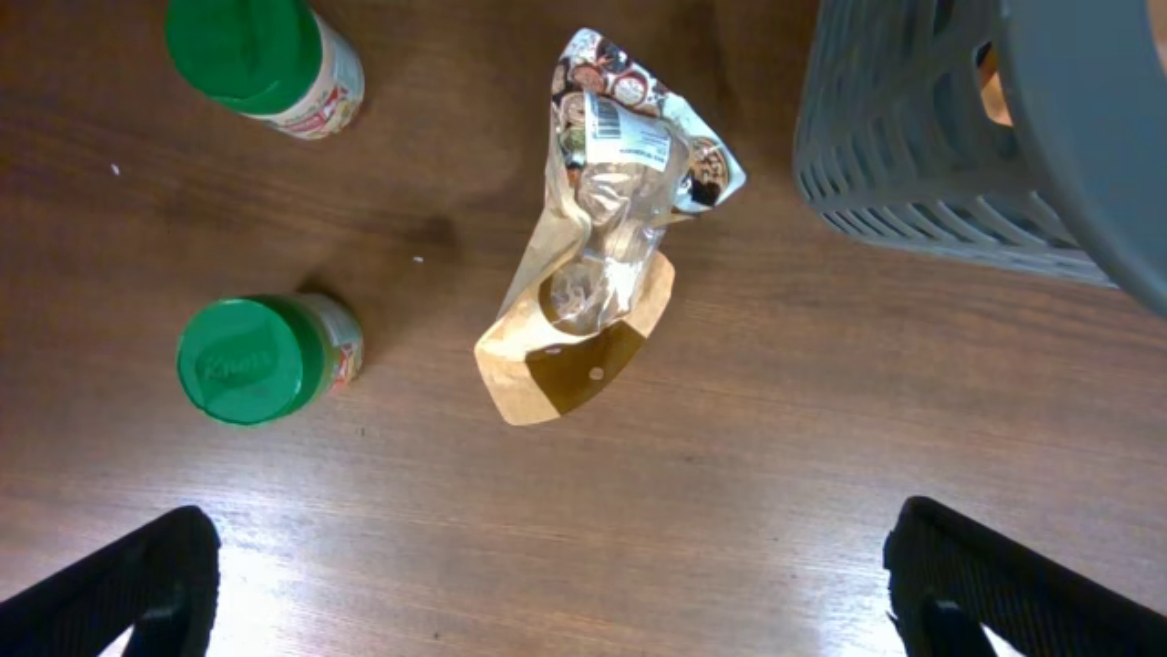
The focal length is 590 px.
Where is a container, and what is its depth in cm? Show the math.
Position in the image: (261, 55)
Edge pixels: (179, 69), (361, 69)
Size in pixels = 361 - 179 = 182 px
True size ~ 9.2 cm
Distance from the camera = focal length * true size / size in pixels = 590 * 9.2 / 182 = 29.8 cm
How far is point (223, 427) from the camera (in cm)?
38.4
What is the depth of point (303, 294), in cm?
34.2
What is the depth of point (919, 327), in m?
0.365
